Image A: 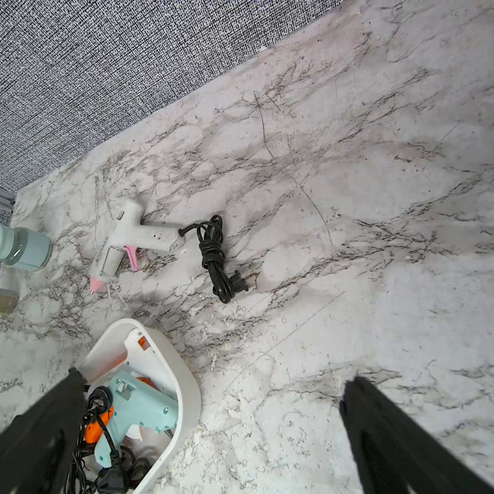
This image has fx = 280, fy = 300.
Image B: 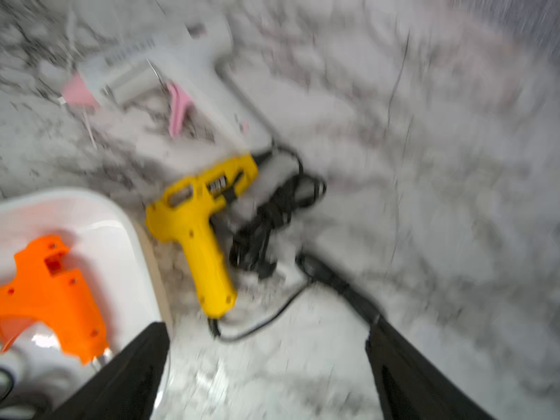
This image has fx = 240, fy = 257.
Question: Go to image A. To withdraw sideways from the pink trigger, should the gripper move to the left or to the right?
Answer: right

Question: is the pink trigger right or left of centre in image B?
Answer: left

